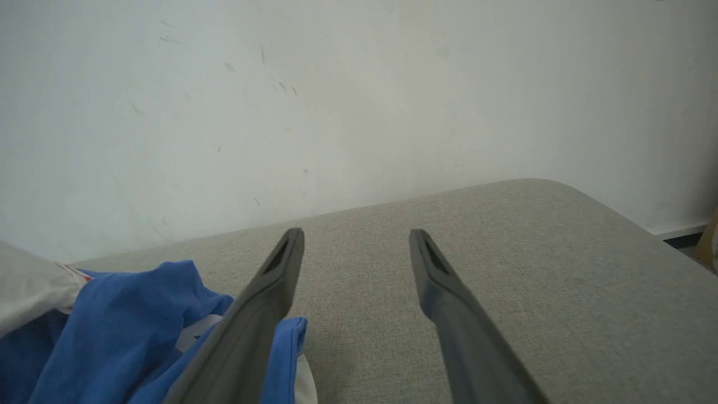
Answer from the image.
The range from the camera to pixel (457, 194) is 0.439 m.
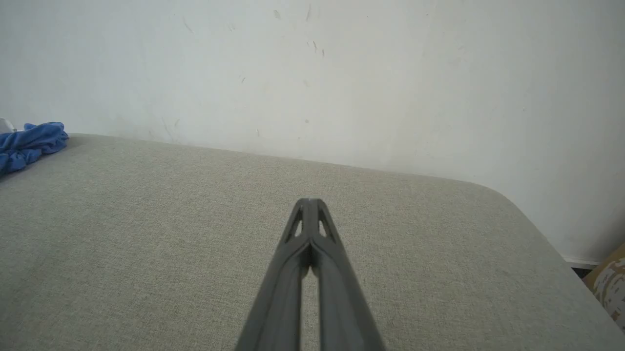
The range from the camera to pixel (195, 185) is 0.377 m.
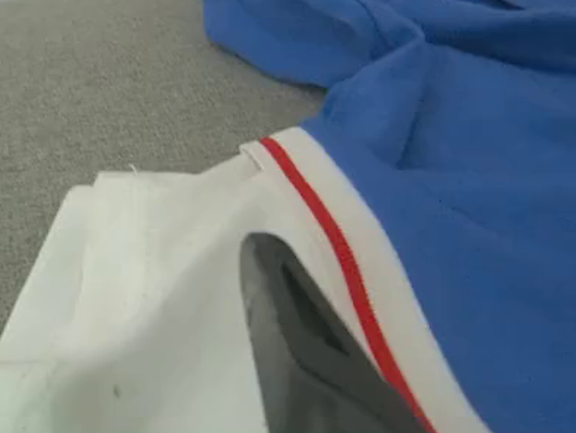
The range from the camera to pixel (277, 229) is 0.197 m.
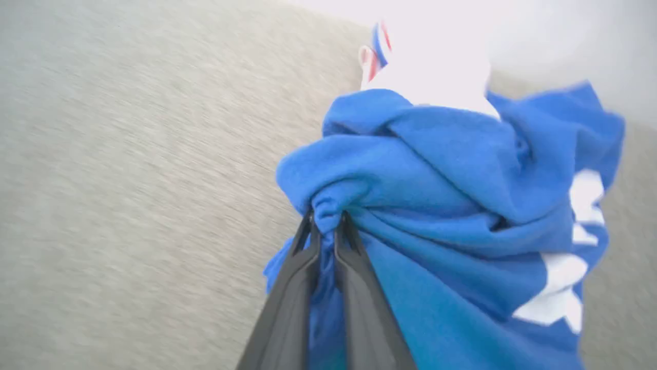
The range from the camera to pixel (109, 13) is 0.222 m.
